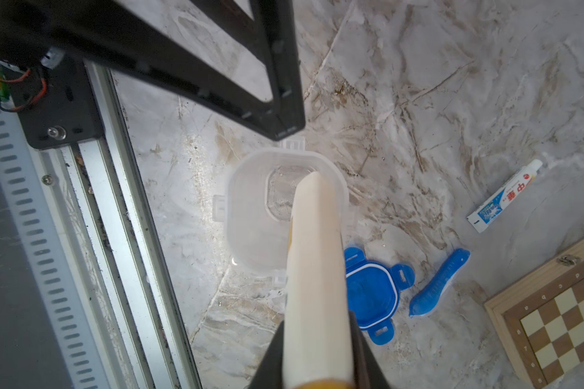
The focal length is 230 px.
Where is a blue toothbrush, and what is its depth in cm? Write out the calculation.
Position in the image: (423, 303)
Edges: (411, 316), (468, 251)
Span in pixels = sqrt((468 - 411)^2 + (316 - 251)^2) = 86 px
Physical span ≈ 10.6 cm
Distance from the camera = focal length * physical span / span in pixels = 230 * 10.6 / 86 = 28.3 cm
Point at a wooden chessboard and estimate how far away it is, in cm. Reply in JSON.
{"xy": [577, 303], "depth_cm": 29.3}
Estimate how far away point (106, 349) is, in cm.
27.5
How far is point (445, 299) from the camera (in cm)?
31.1
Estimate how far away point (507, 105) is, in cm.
28.8
